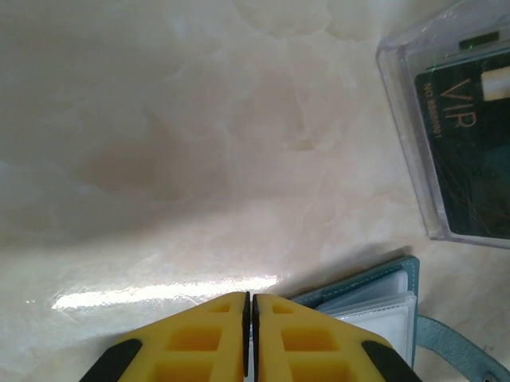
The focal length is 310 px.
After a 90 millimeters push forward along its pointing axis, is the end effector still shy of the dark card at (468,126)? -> no
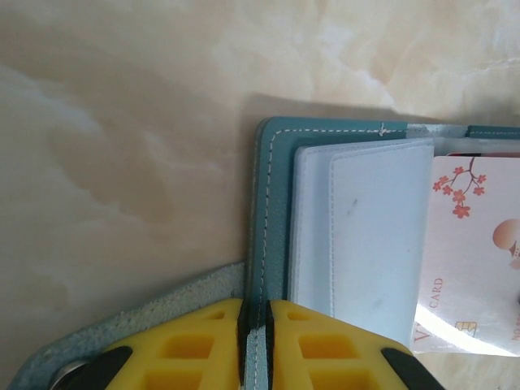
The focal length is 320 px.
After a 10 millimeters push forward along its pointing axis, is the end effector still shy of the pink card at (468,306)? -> yes
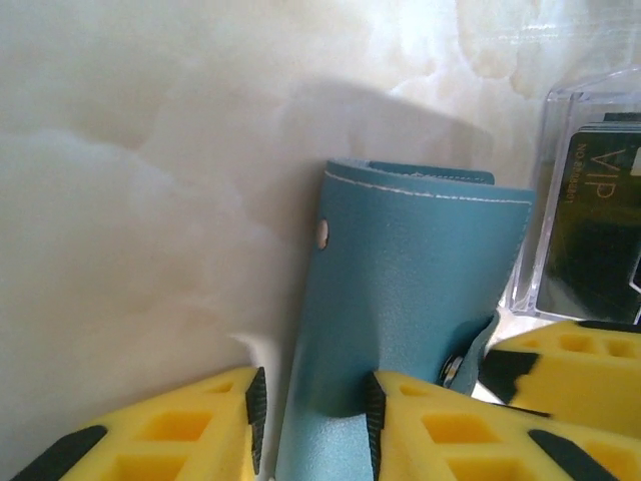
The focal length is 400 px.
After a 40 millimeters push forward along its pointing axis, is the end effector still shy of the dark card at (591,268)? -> yes
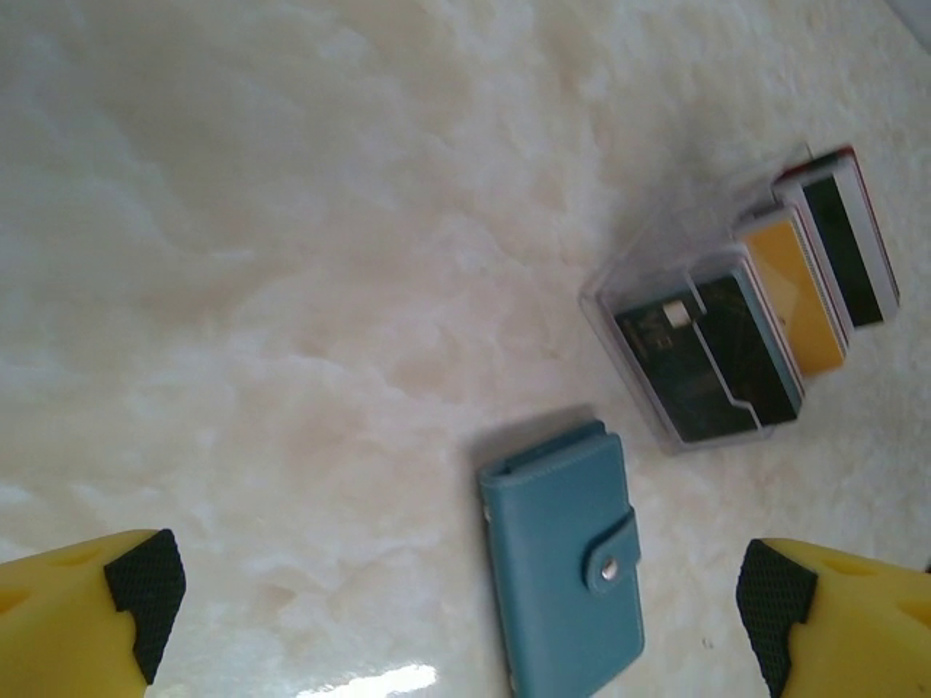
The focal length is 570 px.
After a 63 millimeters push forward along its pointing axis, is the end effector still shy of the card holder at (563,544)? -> yes
